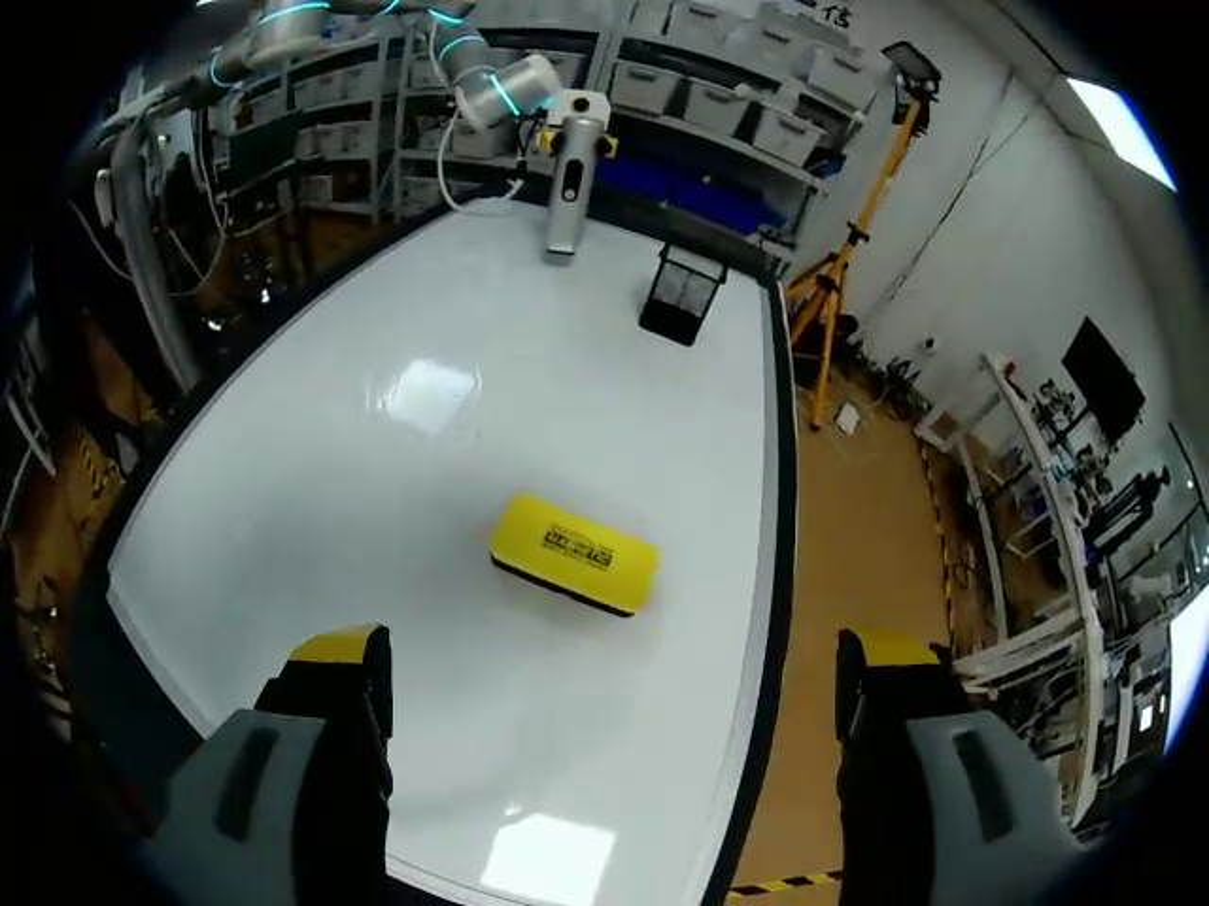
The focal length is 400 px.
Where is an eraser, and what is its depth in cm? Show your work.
Pixel: (575, 552)
Edges: (497, 524), (653, 586)
Span in pixels = sqrt((653 - 497)^2 + (586 - 524)^2) = 168 px
Physical span ≈ 11.1 cm
Depth = focal length * physical span / span in pixels = 400 * 11.1 / 168 = 26.4 cm
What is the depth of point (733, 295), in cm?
59.1
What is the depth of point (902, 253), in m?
1.71
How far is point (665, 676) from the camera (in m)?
0.24
